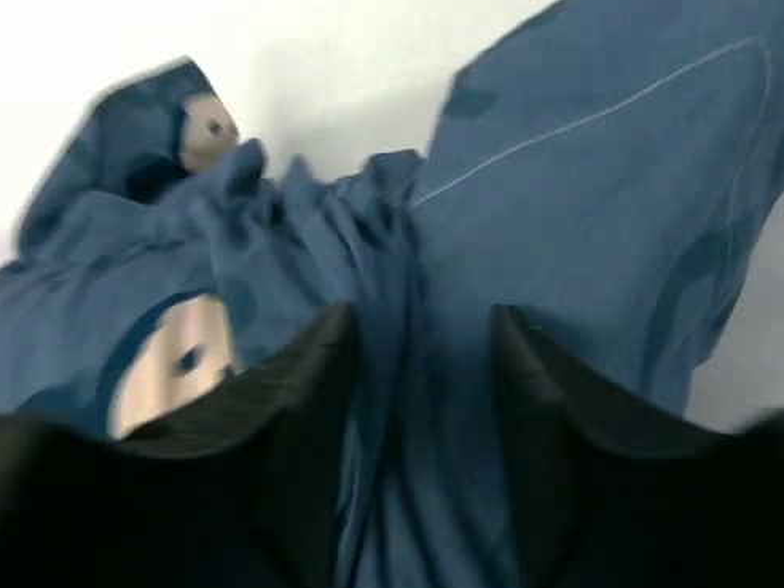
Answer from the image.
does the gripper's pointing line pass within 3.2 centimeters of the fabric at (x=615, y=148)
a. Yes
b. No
b
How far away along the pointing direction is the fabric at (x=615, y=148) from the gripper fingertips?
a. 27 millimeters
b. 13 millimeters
a
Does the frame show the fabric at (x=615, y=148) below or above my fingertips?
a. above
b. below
a
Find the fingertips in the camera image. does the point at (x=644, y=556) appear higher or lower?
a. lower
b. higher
a
